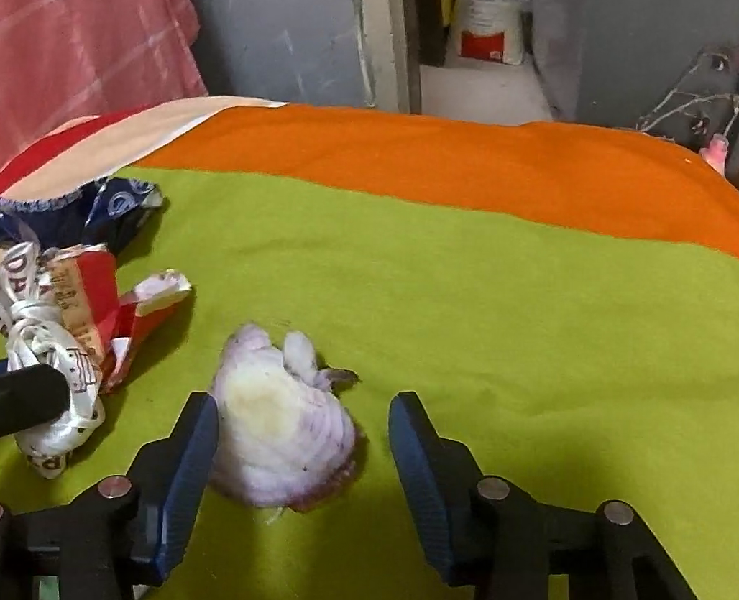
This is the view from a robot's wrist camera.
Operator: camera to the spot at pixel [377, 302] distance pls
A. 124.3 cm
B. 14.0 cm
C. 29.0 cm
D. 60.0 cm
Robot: B
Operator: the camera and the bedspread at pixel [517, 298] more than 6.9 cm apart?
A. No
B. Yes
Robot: B
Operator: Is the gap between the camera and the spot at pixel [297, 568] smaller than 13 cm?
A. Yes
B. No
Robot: A
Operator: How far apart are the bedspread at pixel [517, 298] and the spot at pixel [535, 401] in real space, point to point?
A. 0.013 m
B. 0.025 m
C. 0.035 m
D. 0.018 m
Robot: C
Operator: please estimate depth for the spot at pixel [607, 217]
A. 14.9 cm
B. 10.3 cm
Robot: A
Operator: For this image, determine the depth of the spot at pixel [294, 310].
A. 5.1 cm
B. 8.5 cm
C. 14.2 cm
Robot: C
